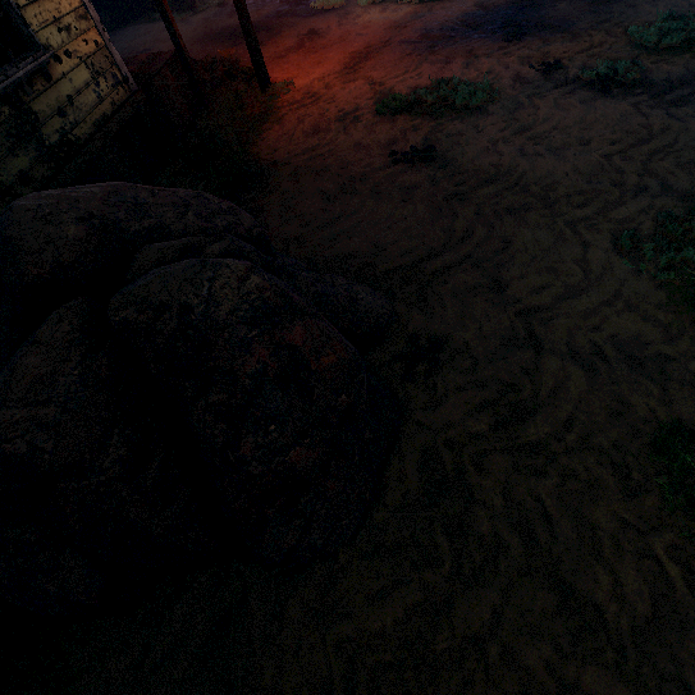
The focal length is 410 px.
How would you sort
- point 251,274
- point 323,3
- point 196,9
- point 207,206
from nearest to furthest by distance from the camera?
point 251,274 < point 207,206 < point 323,3 < point 196,9

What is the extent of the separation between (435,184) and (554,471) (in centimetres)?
373

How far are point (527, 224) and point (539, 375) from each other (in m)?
1.94

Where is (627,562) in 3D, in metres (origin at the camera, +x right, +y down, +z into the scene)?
(1.64, 1.25, 2.33)

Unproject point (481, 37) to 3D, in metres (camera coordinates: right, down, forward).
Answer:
(2.66, -6.11, 7.83)

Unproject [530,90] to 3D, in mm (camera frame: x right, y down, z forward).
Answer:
(2822, -3960, 6093)

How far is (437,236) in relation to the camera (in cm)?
443

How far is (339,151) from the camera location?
19.8ft

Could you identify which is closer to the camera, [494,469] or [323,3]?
[494,469]

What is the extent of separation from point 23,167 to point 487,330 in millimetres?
4950

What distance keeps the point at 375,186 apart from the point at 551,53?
460cm

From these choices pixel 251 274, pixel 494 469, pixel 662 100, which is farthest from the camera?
pixel 662 100

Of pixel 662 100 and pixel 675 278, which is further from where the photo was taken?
pixel 662 100

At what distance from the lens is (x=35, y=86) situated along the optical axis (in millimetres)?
4539

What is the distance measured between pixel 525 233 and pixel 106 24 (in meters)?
17.8

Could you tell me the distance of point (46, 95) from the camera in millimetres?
4683

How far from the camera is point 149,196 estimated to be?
308 cm

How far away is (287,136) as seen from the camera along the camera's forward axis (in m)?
6.68

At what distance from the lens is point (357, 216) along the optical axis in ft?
16.2

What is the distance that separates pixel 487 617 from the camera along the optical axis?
2320 millimetres

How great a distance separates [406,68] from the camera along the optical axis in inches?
298

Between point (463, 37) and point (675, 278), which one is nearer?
point (675, 278)

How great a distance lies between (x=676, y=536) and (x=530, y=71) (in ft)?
23.3
